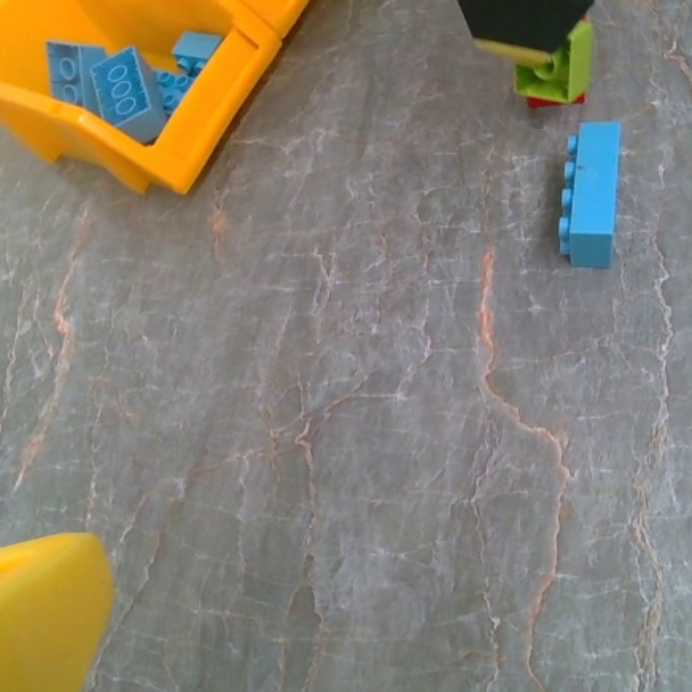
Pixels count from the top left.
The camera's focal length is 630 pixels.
The blue lego seen at 590,193 stays where it is. Does the orange bin seen at 85,132 need to be moved left or right to reach it? Answer: right
For the gripper to move toward the orange bin seen at 85,132, is the correct image-space direction up or down? Answer: up
Does 60 cm of forward motion overshoot the orange bin seen at 85,132, in terms of where the gripper's fingertips end up? Answer: Yes.
do the fingertips undershoot the blue lego seen at 590,193 when the gripper goes 40 cm forward? Answer: No.
